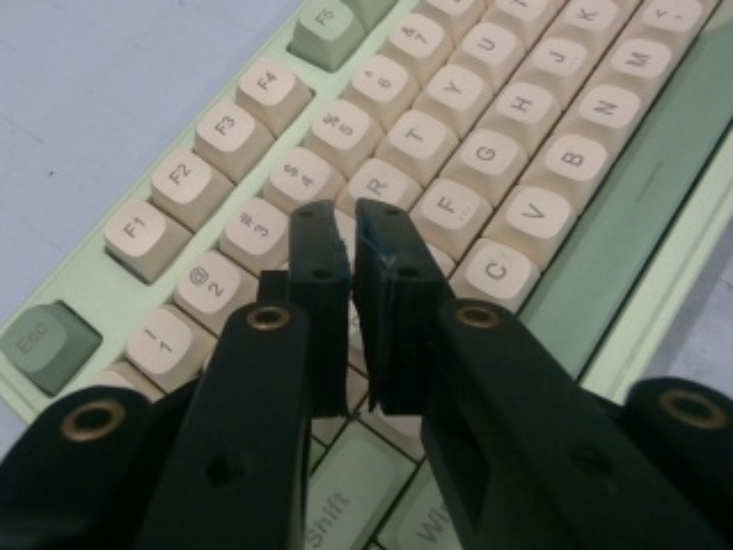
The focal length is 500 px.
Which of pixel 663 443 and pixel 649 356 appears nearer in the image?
pixel 663 443

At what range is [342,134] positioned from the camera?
137mm

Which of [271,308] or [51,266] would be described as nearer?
[271,308]

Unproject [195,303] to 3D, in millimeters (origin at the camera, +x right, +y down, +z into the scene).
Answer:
(-43, 7, 121)

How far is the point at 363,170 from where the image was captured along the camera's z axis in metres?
0.14

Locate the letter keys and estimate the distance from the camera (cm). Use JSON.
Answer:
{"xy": [456, 143], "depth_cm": 14.2}

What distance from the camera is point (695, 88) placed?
13.9 centimetres

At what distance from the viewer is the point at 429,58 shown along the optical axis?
14.7 cm

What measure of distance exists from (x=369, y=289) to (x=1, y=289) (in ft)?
0.51

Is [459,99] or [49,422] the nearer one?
[49,422]

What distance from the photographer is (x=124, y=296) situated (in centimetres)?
13.0

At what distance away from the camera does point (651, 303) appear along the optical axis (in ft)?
0.41

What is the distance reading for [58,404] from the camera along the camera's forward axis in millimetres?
60

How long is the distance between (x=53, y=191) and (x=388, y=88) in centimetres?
13.7

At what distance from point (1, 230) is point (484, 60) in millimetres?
184

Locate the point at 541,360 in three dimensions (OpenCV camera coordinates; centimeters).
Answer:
(2.3, 1.2, 7.0)

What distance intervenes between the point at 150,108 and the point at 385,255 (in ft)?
0.51

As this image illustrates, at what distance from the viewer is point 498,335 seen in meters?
0.07
